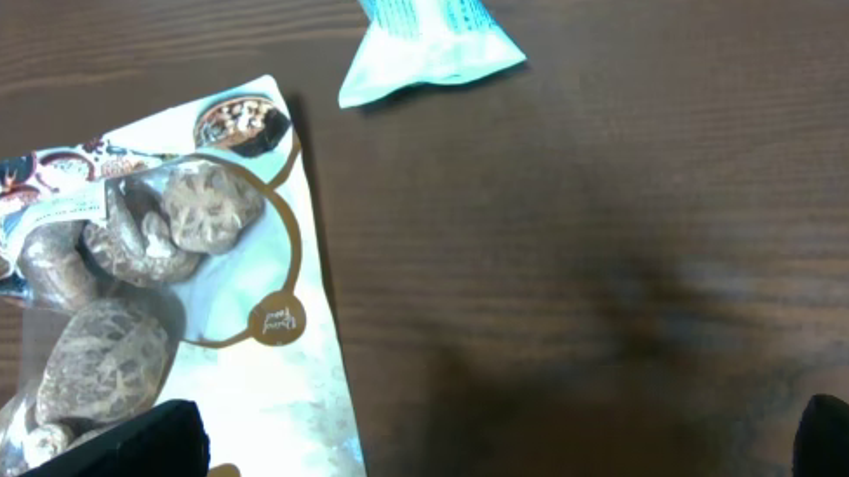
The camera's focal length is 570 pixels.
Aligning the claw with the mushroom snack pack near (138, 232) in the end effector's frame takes 5.3 inches left and 1.1 inches down.
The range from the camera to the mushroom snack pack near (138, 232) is 9.0 inches.
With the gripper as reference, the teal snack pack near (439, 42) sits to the left.
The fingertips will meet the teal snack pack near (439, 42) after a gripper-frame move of 0.6 inches left, 1.5 inches up and 7.8 inches forward.
